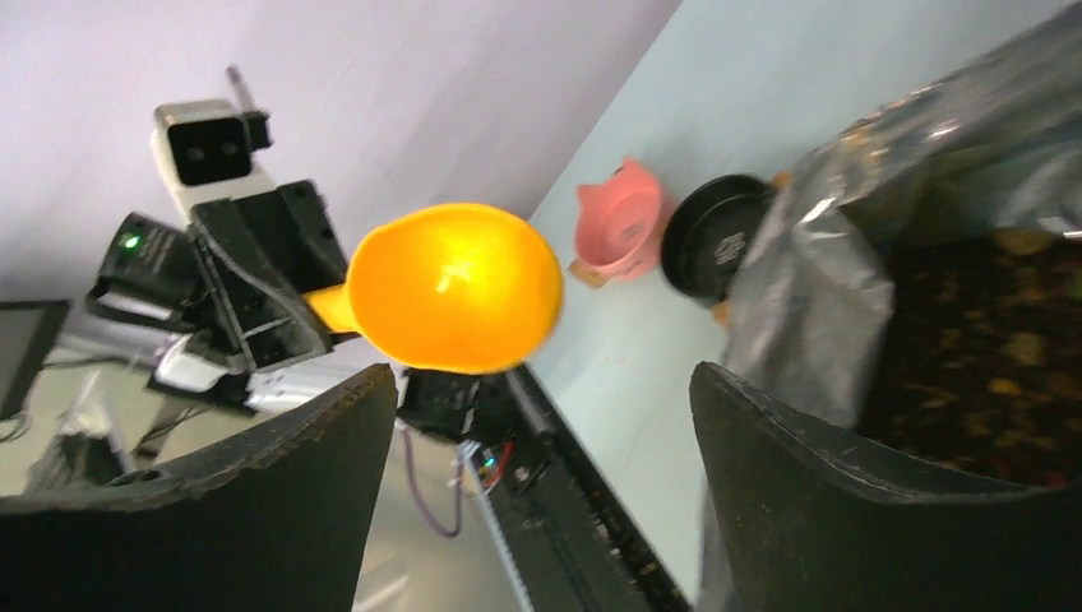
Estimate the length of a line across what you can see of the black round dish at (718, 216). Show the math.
Actual size: about 12.4 cm
Opposite edges: (681, 292), (737, 175)
Apparent size = sqrt((737 - 681)^2 + (292 - 175)^2) = 130 px
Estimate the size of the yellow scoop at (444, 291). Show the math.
Actual size: about 7.8 cm
Opposite edges: (381, 227), (516, 364)
Apparent size = sqrt((516 - 381)^2 + (364 - 227)^2) = 192 px
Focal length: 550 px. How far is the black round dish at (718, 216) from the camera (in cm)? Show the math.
Distance = focal length * actual size / apparent size = 550 * 12.4 / 130 = 52.5 cm
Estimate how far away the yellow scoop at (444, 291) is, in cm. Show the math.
Distance = focal length * actual size / apparent size = 550 * 7.8 / 192 = 22.3 cm
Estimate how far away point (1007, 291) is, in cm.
24.2
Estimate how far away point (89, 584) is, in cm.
5.3
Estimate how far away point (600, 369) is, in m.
0.630
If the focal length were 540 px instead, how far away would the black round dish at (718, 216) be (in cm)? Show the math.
Distance = focal length * actual size / apparent size = 540 * 12.4 / 130 = 51.5 cm
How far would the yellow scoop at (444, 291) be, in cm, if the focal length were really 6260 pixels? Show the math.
Distance = focal length * actual size / apparent size = 6260 * 7.8 / 192 = 254.3 cm
